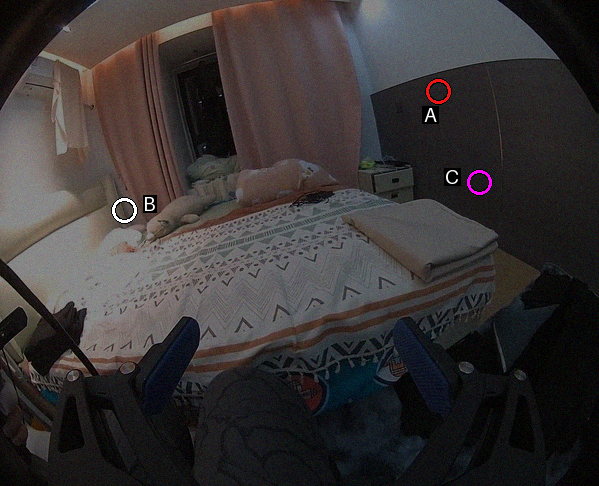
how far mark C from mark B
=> ~9.1 ft
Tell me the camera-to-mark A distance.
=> ~3.6 ft
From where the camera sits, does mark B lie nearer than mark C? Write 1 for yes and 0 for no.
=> 0
